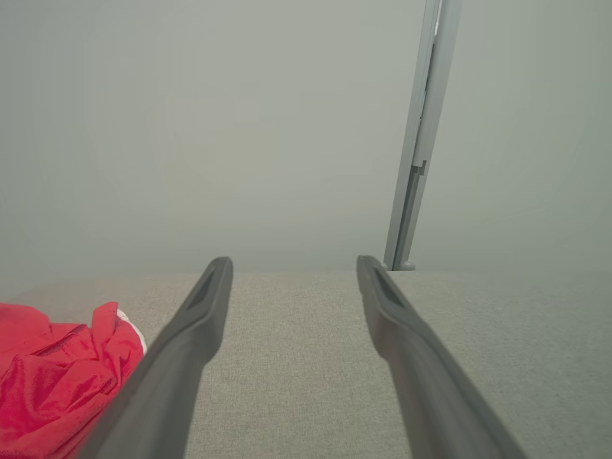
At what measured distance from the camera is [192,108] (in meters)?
0.604

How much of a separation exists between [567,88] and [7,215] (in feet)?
4.029

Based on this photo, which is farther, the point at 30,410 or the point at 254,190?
the point at 254,190

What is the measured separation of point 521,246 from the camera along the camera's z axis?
83.4 centimetres

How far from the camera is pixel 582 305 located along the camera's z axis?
40.9cm

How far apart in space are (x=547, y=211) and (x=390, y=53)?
573 mm

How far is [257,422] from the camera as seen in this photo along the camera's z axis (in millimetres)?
223

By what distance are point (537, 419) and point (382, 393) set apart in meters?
0.121

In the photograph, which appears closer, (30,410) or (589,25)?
(30,410)

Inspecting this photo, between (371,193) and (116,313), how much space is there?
22.20 inches

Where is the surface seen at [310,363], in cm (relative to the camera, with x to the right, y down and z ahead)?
(0.5, 12.3, 28.0)

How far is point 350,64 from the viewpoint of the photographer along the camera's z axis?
2.040ft

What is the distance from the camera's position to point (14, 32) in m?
0.512

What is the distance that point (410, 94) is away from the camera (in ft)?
2.167

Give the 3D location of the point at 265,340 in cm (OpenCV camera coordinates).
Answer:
(-4.0, 11.1, 30.8)

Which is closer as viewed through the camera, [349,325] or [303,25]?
[349,325]

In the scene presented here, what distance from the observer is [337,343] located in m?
0.308

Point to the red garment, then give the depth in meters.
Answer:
[0,383], 0.193 meters
